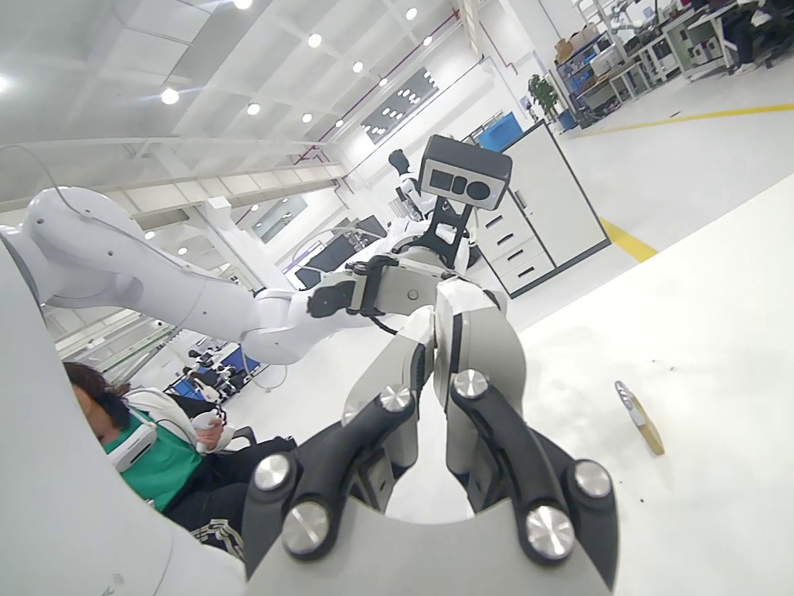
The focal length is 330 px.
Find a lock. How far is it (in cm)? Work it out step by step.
Pixel: (640, 418)
Edges: (617, 381), (663, 454)
Apparent size = √((663 − 617)² + (454 − 381)²) = 86 px
Real size ≈ 6.9 cm
Depth = focal length × real size ÷ apparent size = 330 × 6.9 ÷ 86 = 26.5 cm
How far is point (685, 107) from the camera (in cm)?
367.8
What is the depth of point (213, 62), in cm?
354.8
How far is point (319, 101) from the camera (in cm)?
570.9
